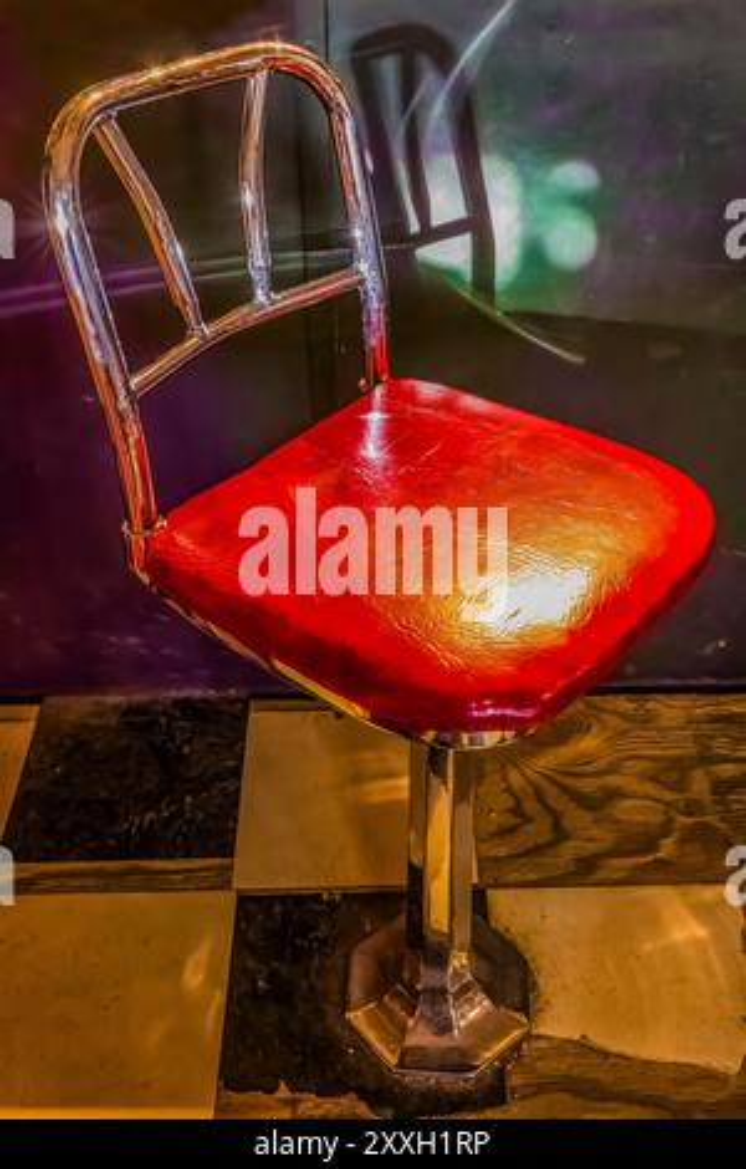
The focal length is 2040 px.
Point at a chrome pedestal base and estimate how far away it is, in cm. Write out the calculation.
Location: (433, 943)
Opposite edges: (431, 1073), (441, 747)
Size in pixels = √((441 − 431)² + (1073 − 747)²) = 326 px
Real size ≈ 30.4 cm
Depth = focal length × real size / size in pixels = 2040 × 30.4 / 326 = 190.2 cm
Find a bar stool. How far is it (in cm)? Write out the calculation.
Location: (381, 461)
Opposite edges: (180, 65), (523, 1035)
Size in pixels = √((523 − 180)² + (1035 − 65)²) = 1029 px
Real size ≈ 84.0 cm
Depth = focal length × real size / size in pixels = 2040 × 84.0 / 1029 = 166.5 cm
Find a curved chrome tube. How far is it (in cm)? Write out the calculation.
Location: (170, 252)
Opposite edges: (130, 550), (259, 43)
Size in pixels = √((259 − 130)² + (550 − 43)²) = 523 px
Real size ≈ 42.4 cm
Depth = focal length × real size / size in pixels = 2040 × 42.4 / 523 = 165.4 cm
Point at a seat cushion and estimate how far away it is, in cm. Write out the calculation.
Location: (463, 635)
Opposite edges: (150, 570), (707, 545)
Size in pixels = √((707 − 150)² + (570 − 545)²) = 558 px
Real size ≈ 44.6 cm
Depth = focal length × real size / size in pixels = 2040 × 44.6 / 558 = 163.1 cm
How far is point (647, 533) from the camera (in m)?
1.650
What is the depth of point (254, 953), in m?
2.002
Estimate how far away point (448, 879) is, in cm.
182.1
